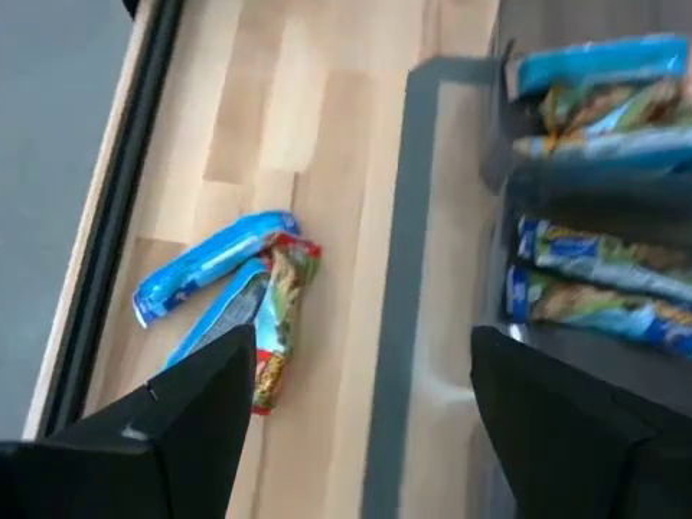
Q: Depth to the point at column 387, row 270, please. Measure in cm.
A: Roughly 35.2 cm.
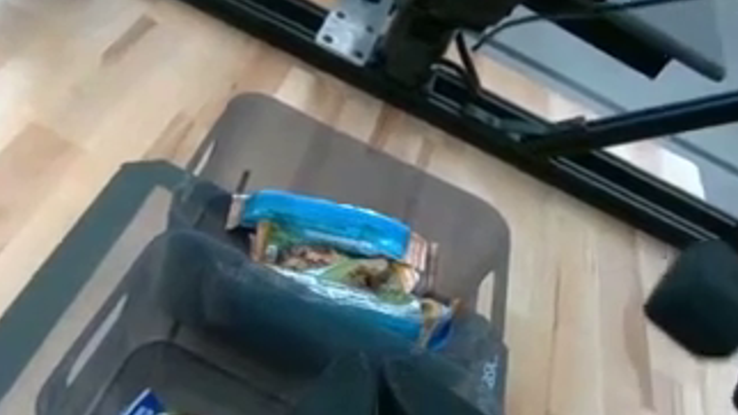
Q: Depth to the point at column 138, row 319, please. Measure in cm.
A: Roughly 39.9 cm.
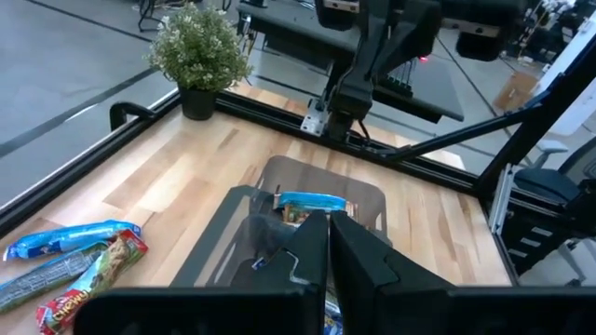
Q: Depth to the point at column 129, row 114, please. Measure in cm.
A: Roughly 59.1 cm.
